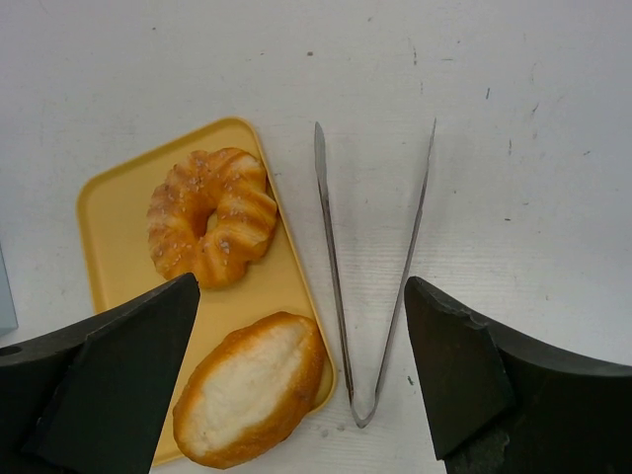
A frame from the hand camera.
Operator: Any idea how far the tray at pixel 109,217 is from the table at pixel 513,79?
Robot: around 0.443 m
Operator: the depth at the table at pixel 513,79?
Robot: around 0.369 m
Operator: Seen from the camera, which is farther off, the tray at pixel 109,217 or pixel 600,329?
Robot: the tray at pixel 109,217
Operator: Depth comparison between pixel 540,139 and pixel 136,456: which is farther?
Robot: pixel 540,139
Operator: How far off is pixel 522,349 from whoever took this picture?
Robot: around 0.080 m
